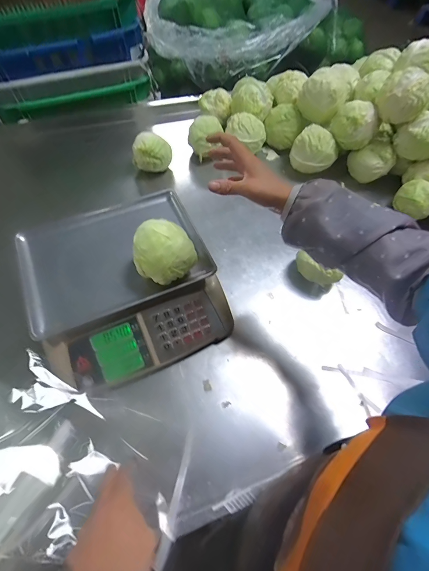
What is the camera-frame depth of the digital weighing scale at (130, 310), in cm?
57.6
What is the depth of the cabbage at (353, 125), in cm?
78.0
